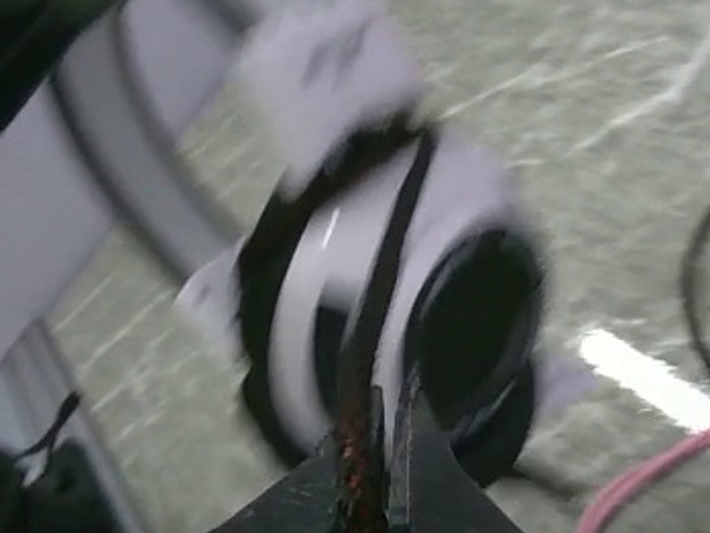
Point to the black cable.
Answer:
(692, 279)

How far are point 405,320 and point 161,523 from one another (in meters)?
0.422

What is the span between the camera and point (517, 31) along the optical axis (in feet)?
1.910

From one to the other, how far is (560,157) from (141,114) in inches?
11.06

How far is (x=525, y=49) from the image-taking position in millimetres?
569

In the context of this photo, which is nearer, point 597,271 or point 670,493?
point 670,493

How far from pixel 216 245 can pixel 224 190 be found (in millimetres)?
411

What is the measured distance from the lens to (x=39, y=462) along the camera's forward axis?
68.3 cm

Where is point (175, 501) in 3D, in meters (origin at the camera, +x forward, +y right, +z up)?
(0.581, -0.129, -0.170)

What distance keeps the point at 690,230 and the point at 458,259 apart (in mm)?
239

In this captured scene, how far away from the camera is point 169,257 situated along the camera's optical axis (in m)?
0.329

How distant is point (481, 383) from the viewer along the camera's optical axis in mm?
251

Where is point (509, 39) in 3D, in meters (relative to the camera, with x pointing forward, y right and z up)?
(0.584, 0.113, 0.165)

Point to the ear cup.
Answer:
(436, 310)

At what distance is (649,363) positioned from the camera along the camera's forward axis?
0.398 m

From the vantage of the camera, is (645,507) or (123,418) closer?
(645,507)

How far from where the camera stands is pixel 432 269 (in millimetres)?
229

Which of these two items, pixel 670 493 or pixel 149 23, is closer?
pixel 670 493

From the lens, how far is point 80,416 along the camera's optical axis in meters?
0.708
